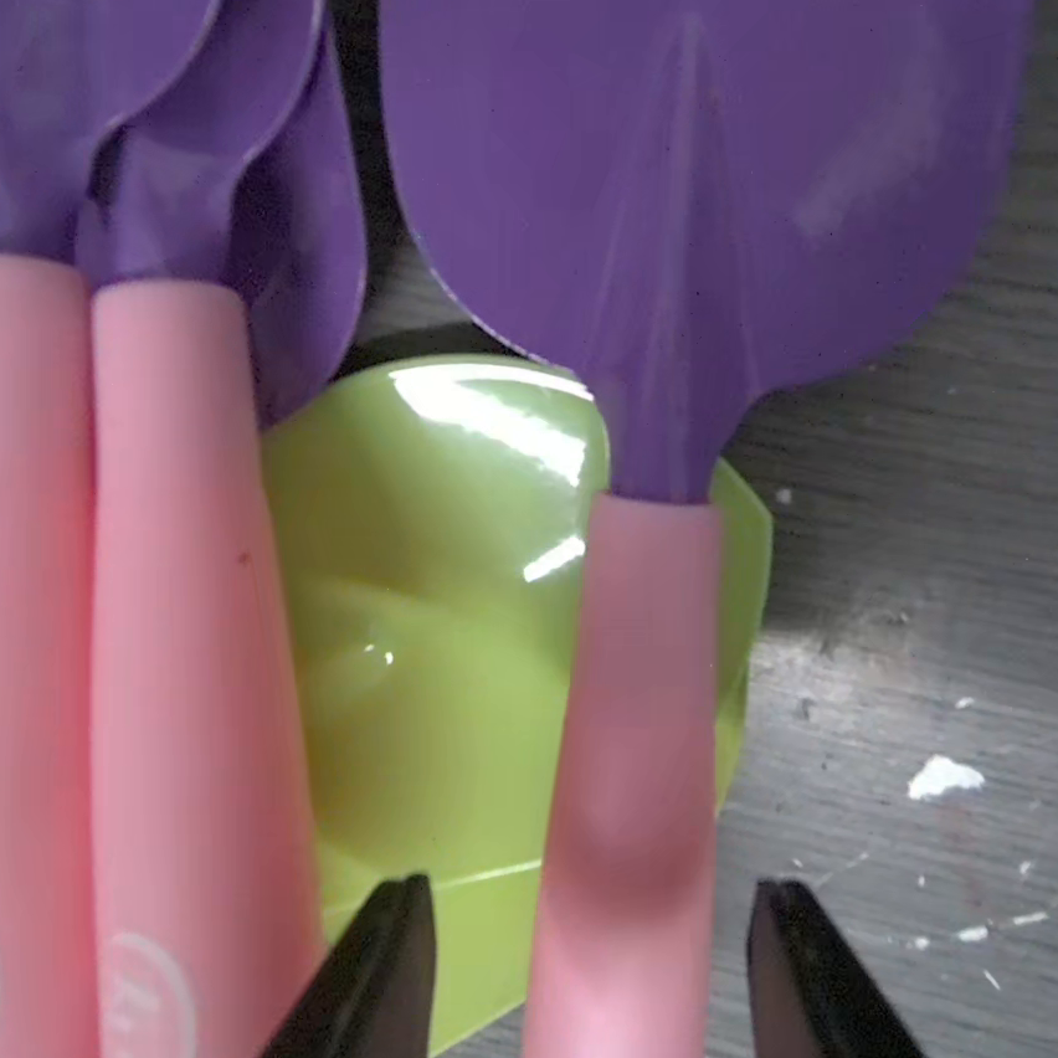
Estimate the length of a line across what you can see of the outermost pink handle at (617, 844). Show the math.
Actual span ≈ 1.9 cm
Edges: (548, 838), (713, 853)
Apparent span = √((713 − 548)² + (853 − 838)²) = 166 px
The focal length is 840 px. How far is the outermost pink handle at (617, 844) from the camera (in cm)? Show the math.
Depth = focal length × actual span ÷ apparent span = 840 × 1.9 ÷ 166 = 9.6 cm
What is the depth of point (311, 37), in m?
0.093
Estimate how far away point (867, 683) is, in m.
0.125
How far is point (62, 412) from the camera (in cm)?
9.8
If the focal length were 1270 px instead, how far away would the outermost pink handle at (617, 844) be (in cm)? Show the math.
Depth = focal length × actual span ÷ apparent span = 1270 × 1.9 ÷ 166 = 14.5 cm
